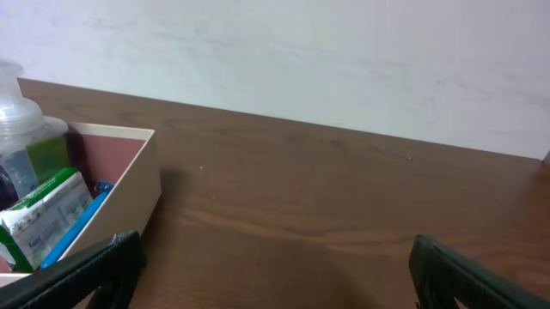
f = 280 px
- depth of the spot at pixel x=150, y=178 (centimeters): 31.1
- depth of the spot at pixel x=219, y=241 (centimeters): 30.8
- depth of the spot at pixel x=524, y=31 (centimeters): 48.2
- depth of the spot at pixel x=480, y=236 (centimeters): 36.9
